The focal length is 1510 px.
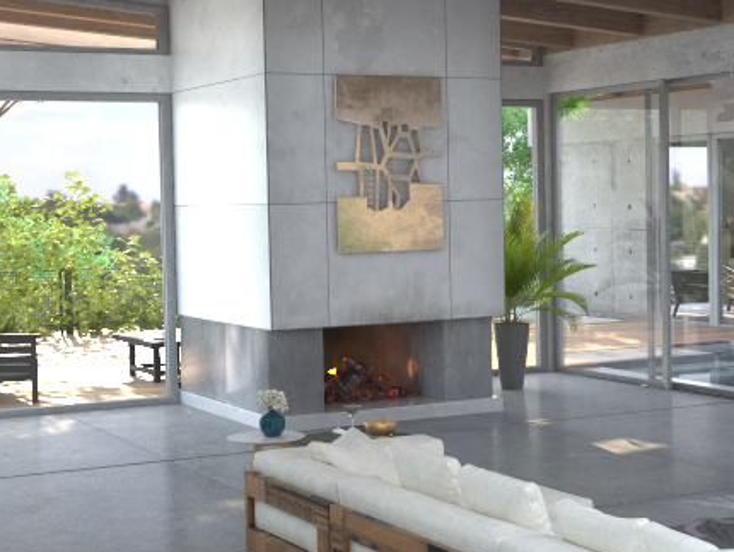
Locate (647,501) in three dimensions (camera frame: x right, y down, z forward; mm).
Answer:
(1585, 1271, 8479)

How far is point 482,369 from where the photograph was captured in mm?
12307

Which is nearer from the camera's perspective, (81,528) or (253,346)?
(81,528)

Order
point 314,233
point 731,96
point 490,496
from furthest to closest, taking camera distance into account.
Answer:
point 314,233 > point 731,96 > point 490,496

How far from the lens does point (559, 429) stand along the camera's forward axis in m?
11.2

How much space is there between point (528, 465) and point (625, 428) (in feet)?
5.60

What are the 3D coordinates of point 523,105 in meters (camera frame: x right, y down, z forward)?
(1.53, -1.67, 14.71)

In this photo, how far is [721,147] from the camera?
12668mm

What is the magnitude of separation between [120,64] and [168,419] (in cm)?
306

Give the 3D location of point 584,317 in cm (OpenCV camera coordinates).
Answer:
(209, 39, 1445)

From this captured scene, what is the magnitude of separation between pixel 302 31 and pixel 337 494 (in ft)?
18.1

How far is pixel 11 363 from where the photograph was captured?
41.5 feet

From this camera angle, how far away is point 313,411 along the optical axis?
11.7 metres

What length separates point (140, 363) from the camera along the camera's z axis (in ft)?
43.1

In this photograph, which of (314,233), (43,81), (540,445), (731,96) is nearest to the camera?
(731,96)

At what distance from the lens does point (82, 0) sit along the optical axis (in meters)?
12.8

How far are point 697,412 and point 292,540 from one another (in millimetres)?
5671

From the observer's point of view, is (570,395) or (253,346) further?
(570,395)

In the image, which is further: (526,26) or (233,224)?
(526,26)

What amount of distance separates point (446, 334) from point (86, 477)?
11.6 ft

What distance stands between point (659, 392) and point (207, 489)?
17.4 feet

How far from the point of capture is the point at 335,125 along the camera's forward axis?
11511mm

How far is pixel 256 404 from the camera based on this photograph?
11.7 meters
